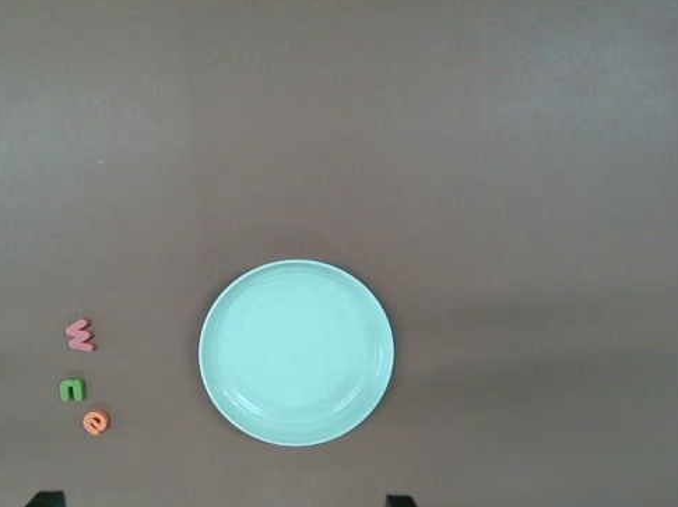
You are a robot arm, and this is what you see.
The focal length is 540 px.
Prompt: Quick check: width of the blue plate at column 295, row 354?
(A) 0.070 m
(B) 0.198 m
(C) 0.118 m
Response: B

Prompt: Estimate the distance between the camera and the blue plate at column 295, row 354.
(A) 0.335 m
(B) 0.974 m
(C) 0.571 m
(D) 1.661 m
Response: C

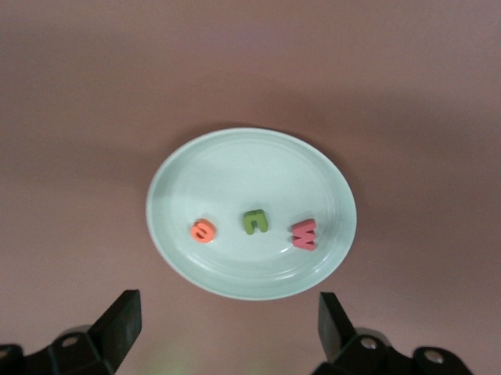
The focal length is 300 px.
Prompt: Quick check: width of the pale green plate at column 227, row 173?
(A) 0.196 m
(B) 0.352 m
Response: A

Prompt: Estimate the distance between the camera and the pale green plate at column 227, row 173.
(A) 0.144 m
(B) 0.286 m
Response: B

